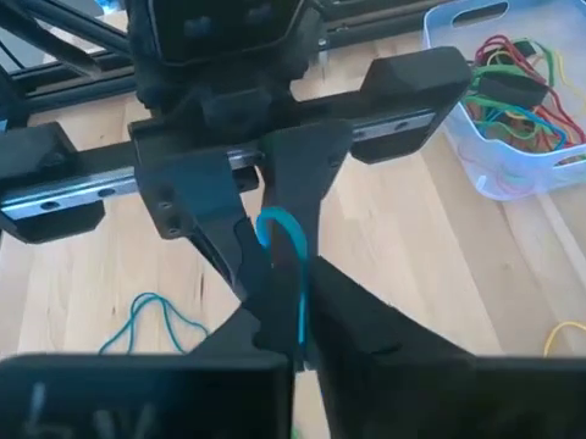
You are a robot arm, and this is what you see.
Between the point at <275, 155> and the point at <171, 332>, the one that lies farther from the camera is the point at <171, 332>.
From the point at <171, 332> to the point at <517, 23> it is 19 inches.
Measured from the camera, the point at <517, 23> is 18 inches away.
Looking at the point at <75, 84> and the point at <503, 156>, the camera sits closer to the point at <503, 156>.
